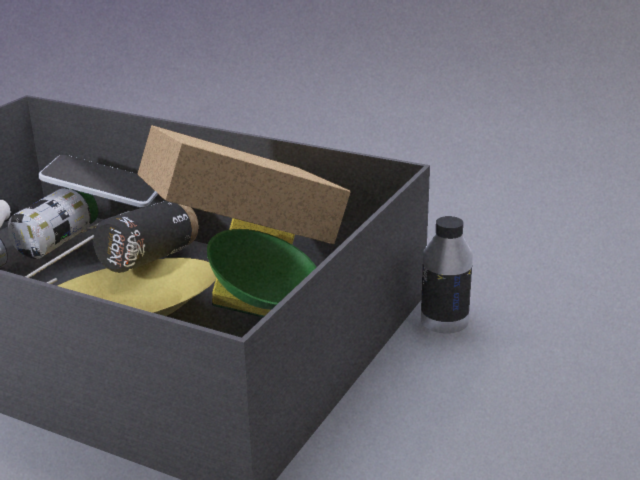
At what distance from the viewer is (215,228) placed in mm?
1226

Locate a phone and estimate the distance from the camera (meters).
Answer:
(98,180), 1.174 meters

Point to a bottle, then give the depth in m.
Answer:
(446, 278), 1.013 m

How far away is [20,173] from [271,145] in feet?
1.326

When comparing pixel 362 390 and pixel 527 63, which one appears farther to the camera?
pixel 527 63

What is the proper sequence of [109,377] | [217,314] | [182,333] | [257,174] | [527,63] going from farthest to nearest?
[527,63], [217,314], [257,174], [109,377], [182,333]

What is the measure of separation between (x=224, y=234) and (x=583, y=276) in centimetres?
46.0

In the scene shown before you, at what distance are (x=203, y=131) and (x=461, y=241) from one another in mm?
366

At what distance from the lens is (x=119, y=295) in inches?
43.77

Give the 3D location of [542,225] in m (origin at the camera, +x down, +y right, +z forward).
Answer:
(-0.020, 0.308, 1.284)

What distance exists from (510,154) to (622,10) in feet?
3.521

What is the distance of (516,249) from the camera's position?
1.222 metres

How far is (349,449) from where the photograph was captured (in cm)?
87.1

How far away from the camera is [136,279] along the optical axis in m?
1.141

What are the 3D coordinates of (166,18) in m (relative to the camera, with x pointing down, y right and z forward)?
(-0.569, -0.394, 2.382)

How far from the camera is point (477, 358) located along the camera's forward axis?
3.282 ft

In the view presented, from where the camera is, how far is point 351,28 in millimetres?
2260

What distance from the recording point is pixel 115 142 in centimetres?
124.5

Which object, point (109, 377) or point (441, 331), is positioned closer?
point (109, 377)
